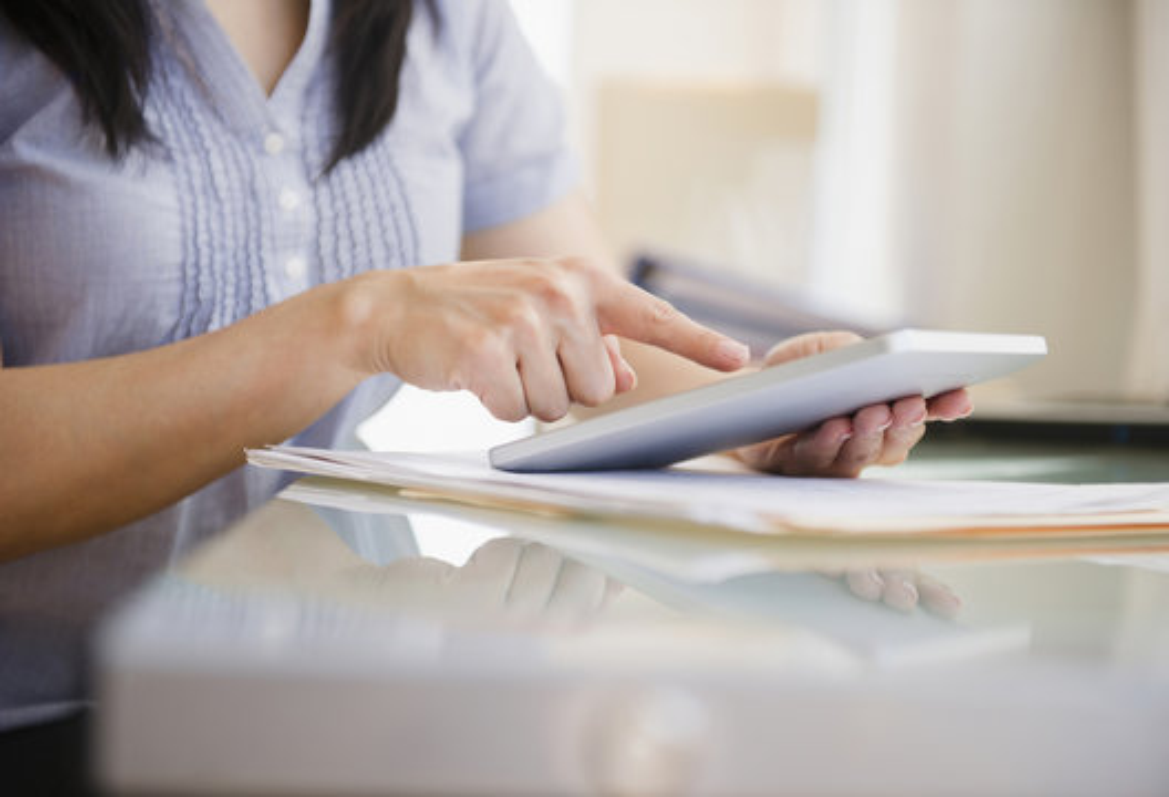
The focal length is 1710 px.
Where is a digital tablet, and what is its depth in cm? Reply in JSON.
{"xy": [773, 401], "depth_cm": 67.3}
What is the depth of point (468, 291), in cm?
70.9
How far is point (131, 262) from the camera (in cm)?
97.4
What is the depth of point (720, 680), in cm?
44.7
